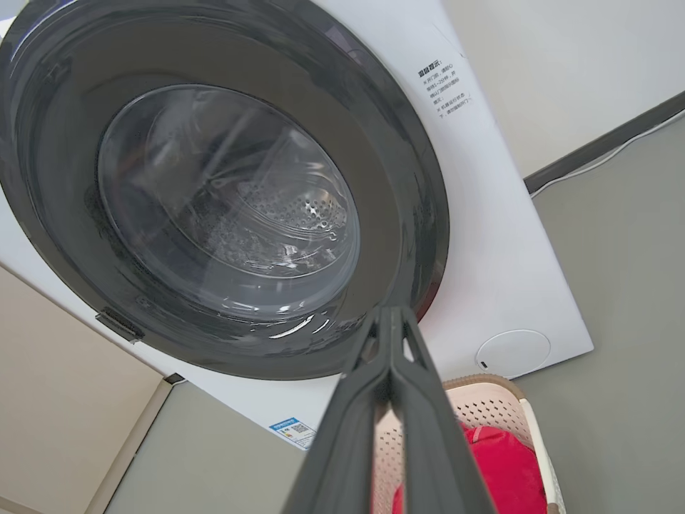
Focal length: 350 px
In this image, the depth of the spot at (635, 477) is roughly 13.8 inches.
The direct distance between the spot at (635, 477) and the spot at (404, 168) works out to 17.2 inches.
The spot at (570, 478) appears at a camera distance of 15.5 inches.
